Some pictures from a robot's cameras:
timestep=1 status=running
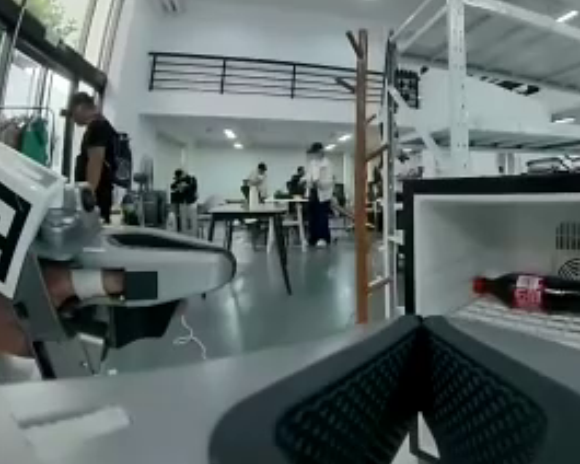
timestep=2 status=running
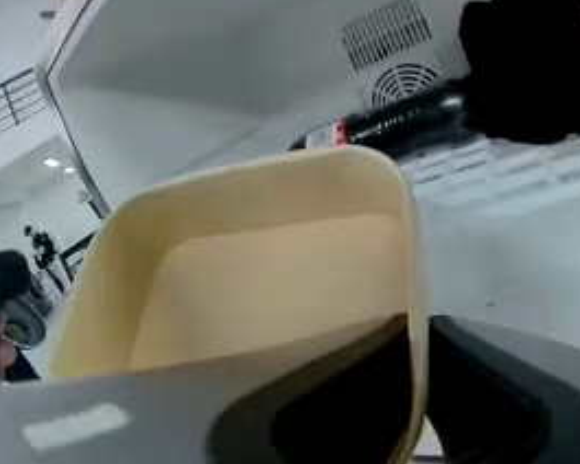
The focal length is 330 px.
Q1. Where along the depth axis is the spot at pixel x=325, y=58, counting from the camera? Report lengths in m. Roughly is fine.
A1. 0.3 metres

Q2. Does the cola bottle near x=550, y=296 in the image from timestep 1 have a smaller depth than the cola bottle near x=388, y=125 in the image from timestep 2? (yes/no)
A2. no

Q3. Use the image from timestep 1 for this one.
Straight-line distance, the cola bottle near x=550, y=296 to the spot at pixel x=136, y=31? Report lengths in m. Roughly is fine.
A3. 7.4 metres

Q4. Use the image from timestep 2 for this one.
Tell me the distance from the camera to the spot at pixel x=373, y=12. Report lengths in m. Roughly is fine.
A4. 0.3 metres

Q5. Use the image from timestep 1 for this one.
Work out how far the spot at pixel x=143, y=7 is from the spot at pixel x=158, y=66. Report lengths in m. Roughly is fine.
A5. 1.2 metres

